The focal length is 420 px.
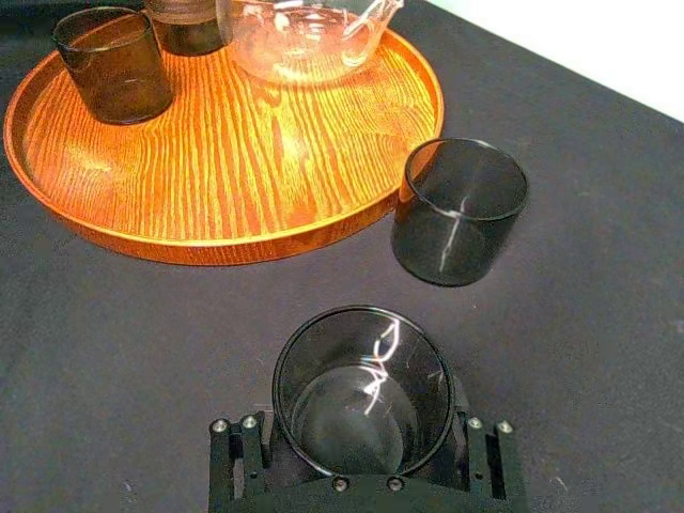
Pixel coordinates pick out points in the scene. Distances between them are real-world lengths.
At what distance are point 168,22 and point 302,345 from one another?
335 millimetres

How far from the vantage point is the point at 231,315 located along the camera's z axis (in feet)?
0.75

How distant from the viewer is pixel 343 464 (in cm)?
17.9

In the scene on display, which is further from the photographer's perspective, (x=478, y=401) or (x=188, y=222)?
(x=188, y=222)

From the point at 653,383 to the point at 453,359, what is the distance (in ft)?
0.34

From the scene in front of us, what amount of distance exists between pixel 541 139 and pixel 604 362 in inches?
7.54

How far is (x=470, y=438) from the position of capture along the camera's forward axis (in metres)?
0.15

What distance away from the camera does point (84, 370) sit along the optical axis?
208 millimetres

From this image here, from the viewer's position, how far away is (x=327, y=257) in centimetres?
25.6

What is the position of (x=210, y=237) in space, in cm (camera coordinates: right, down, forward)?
(-8.2, -1.5, 25.8)

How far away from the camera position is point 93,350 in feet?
0.70

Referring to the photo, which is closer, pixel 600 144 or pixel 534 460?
pixel 534 460

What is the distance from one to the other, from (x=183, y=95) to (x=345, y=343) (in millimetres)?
276

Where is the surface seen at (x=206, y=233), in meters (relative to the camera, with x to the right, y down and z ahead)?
(-0.085, -0.018, 0.259)

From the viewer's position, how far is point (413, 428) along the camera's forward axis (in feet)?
0.60

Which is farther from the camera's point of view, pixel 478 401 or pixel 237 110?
pixel 237 110

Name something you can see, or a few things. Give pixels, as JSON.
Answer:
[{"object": "glass", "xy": [361, 385]}]

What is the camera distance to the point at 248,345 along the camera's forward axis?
219 millimetres
